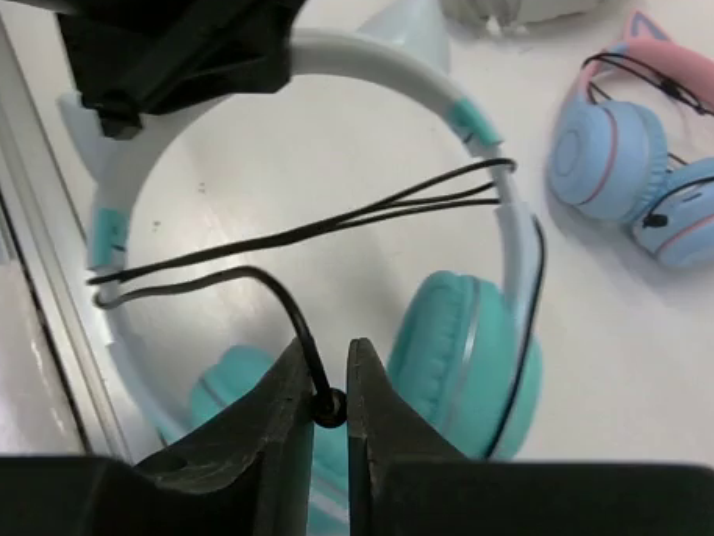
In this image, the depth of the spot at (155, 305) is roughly 389 mm.
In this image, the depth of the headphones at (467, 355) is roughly 222 mm.
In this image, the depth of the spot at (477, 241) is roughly 437 mm.
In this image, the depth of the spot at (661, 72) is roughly 509 mm.
